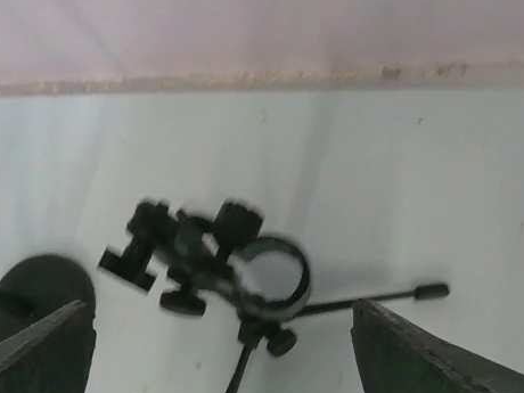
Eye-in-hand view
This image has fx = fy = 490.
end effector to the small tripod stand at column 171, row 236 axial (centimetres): 4.4
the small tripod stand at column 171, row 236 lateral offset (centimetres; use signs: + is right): -2.0
